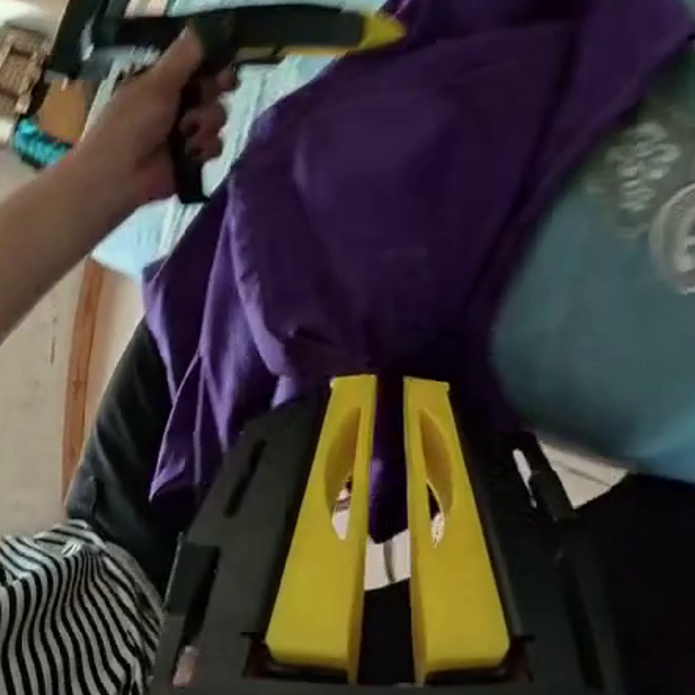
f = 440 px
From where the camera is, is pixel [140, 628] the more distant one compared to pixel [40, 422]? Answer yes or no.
No
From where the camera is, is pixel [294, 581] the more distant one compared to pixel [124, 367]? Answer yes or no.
No
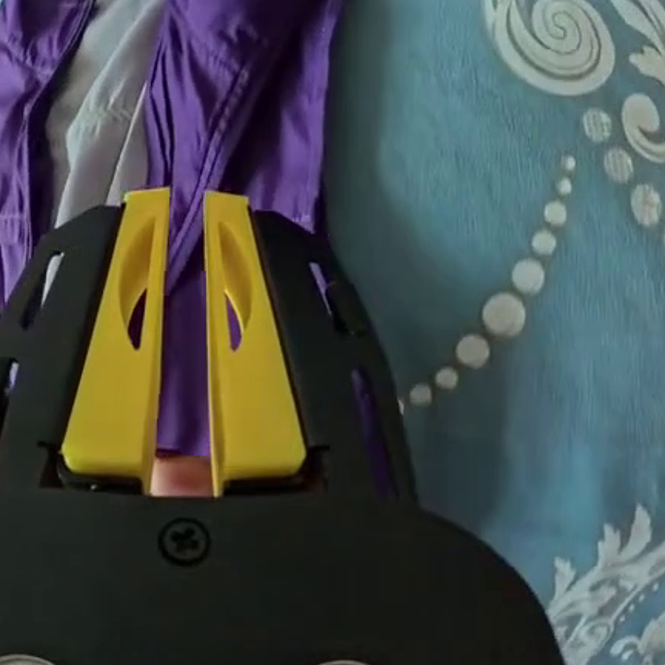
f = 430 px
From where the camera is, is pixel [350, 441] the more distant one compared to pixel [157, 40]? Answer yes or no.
No
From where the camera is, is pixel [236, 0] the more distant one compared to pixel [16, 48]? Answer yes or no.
No
